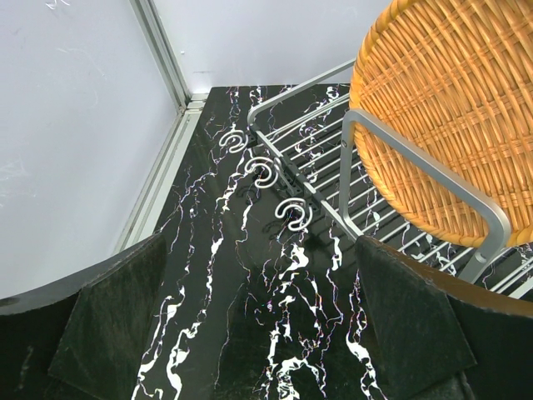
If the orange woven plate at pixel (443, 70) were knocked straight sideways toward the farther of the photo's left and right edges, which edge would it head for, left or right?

Left.

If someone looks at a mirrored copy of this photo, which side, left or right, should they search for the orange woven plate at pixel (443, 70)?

Left.

